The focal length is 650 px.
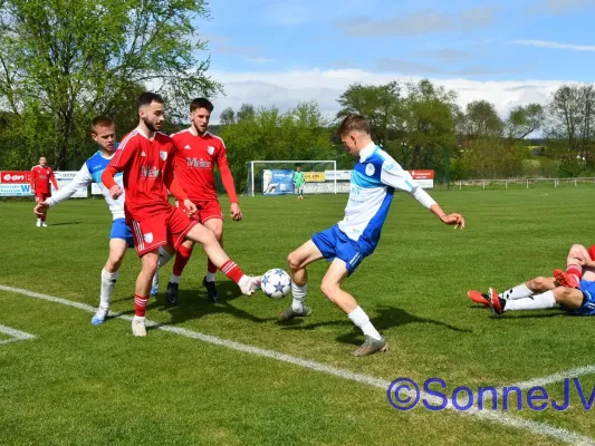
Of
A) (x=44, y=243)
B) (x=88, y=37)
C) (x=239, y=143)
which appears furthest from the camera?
(x=239, y=143)

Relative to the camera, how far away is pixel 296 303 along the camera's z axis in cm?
639

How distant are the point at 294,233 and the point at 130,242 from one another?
9.30 meters

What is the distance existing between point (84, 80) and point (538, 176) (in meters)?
44.5

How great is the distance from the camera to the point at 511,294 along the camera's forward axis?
684cm

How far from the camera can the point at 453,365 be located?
16.2ft

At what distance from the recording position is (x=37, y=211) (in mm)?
7384

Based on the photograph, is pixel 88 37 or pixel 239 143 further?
pixel 239 143

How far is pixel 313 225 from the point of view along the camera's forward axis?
1875 cm

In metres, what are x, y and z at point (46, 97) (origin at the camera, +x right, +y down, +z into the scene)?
(-16.15, -8.07, 41.80)

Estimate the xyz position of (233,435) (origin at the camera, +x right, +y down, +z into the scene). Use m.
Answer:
(-0.36, 1.20, 3.68)

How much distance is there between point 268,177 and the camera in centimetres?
4594

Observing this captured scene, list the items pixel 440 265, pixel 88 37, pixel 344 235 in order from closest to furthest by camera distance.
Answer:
pixel 344 235 → pixel 440 265 → pixel 88 37

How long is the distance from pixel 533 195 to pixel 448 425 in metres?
38.2

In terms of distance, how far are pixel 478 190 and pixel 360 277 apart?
153 feet

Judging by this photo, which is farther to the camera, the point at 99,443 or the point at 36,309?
the point at 36,309

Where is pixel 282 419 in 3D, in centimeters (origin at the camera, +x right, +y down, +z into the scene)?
(-9, 118, 389)

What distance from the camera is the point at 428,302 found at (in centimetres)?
739

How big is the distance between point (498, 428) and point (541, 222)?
15905 mm

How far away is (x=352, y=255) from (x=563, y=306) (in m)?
2.57

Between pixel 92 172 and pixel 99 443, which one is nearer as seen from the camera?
pixel 99 443

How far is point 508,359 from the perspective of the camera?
506cm

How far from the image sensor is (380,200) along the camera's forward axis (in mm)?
5630
